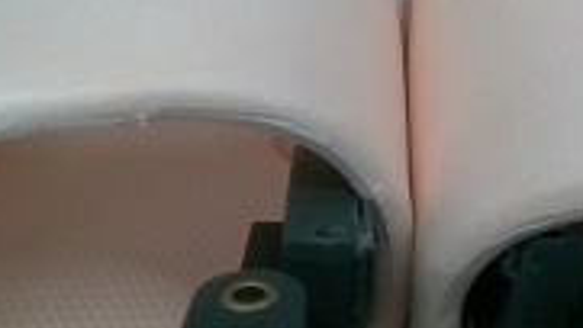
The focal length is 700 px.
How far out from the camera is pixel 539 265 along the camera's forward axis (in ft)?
0.240

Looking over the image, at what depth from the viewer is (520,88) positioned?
8.3cm

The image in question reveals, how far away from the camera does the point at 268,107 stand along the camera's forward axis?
8.3cm

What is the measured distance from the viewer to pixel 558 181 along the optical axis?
73 millimetres

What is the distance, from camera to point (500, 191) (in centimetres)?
7.7

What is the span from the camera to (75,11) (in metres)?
0.091

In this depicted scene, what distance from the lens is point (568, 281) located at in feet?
0.240
